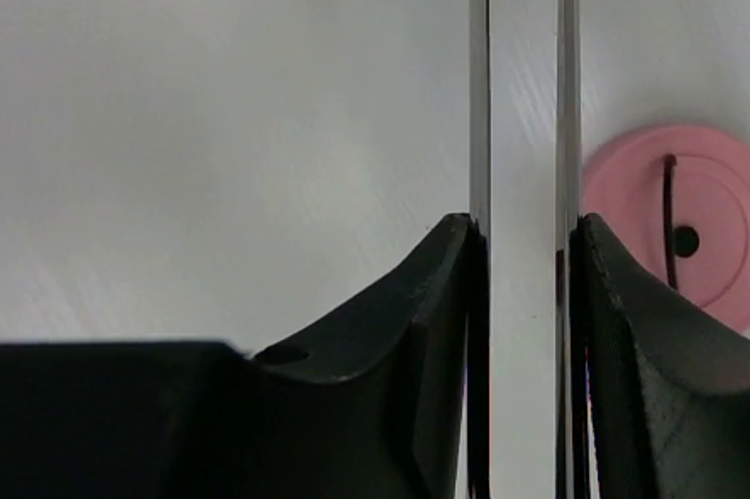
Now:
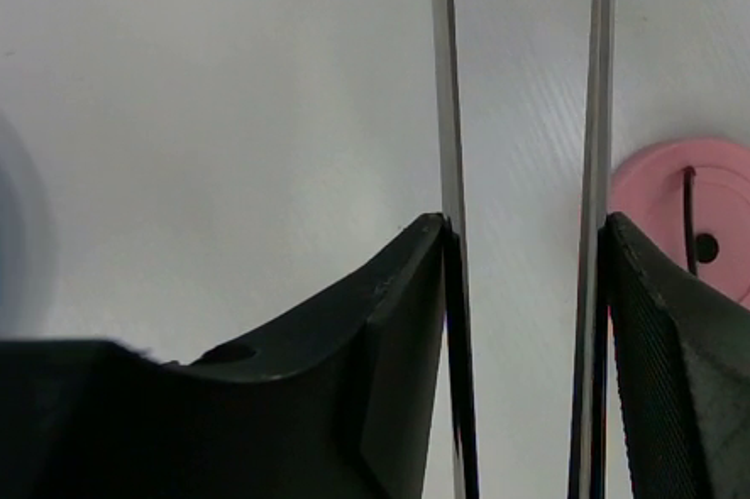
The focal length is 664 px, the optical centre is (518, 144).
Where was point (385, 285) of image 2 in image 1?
on the gripper
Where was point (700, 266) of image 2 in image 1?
[678, 260]
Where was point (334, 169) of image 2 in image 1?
[285, 158]
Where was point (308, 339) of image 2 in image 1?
on the gripper
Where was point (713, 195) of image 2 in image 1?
[695, 185]
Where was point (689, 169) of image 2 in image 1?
[670, 158]
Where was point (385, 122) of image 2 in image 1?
[341, 106]
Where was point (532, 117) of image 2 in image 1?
[502, 101]
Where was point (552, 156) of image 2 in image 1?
[523, 143]
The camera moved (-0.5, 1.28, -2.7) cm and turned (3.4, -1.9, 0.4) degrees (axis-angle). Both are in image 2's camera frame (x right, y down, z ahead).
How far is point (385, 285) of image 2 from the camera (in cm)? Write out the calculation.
In image 1: it moves with the camera, so can't triangulate
Estimated depth ≈ 10.2 cm
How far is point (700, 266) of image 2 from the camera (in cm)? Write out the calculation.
In image 1: (678, 260)
Lens distortion: small
Corrected for the turn = (678, 260) rotated by (-3.4, 1.9, -0.4) degrees = (705, 301)
Parallax in y = 301 - 266 = 35 px
Pixels from centre = 301 - 144 = 157 px
Depth = (focal length * move down - pixels from centre * move ahead) / parallax = (664 * 1.28 - 157 * (-2.7)) / 35 = (849.92 - (-423.9)) / 35 = 1273.82 / 35 = 36.4 cm
